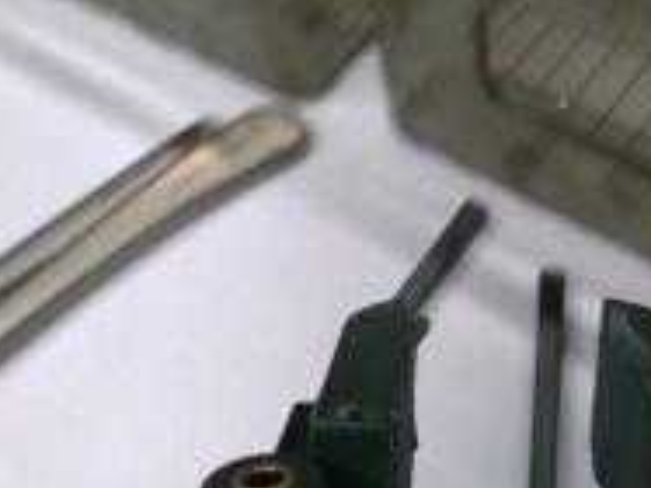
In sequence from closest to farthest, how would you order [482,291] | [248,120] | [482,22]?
[482,22] → [482,291] → [248,120]

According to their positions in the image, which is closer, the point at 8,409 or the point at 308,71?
the point at 8,409

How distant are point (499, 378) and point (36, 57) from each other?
0.178m

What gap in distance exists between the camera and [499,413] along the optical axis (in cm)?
16.0

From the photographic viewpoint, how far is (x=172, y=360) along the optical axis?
0.183 metres

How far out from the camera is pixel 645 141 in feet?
0.621

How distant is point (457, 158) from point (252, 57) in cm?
6.5

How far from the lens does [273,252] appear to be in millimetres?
195

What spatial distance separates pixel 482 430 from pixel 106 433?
0.084m

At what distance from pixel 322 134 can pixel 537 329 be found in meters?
0.083

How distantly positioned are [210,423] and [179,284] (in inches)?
1.54

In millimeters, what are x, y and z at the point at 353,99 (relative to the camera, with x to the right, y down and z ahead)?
(9, -41, 219)

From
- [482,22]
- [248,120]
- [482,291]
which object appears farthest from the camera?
[248,120]

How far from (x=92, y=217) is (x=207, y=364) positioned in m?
0.055

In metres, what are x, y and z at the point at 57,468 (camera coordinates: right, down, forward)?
(-0.059, 0.050, 0.173)

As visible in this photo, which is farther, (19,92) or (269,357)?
(19,92)

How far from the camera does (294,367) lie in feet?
0.575

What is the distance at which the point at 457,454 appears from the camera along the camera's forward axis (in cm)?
15.7

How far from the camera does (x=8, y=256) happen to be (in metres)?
0.206

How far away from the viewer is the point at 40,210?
21.7cm

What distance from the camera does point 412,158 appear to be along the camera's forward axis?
203 millimetres

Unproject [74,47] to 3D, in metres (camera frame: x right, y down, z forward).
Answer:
(-0.076, -0.060, 0.253)

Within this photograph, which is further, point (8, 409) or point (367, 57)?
point (367, 57)
